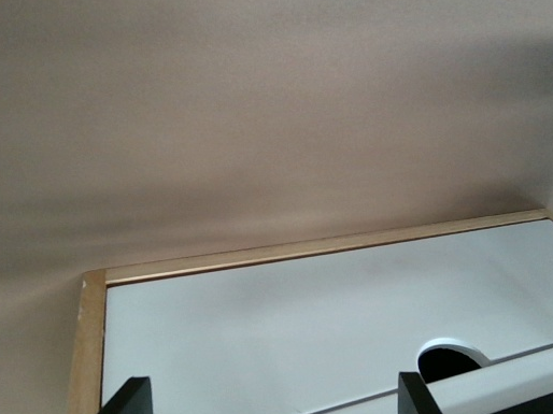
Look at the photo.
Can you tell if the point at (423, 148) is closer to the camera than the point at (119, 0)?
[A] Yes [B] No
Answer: [B]
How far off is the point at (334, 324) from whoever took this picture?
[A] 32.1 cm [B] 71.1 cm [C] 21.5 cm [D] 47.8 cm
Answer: [C]
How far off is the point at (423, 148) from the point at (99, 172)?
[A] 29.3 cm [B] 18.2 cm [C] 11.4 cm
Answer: [B]
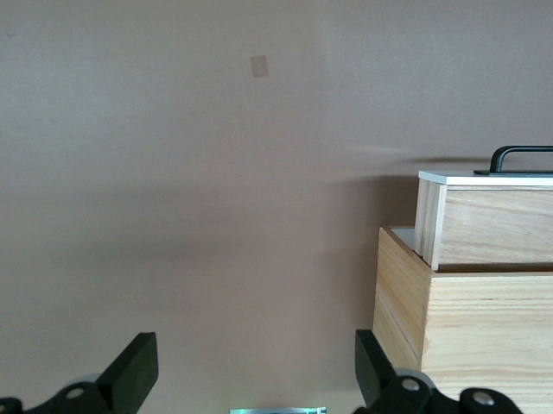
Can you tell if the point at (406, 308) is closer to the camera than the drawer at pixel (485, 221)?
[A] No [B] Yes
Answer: [A]
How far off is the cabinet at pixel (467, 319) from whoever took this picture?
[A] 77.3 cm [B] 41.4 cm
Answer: [B]
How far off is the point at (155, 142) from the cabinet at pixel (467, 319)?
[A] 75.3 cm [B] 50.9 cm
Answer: [B]
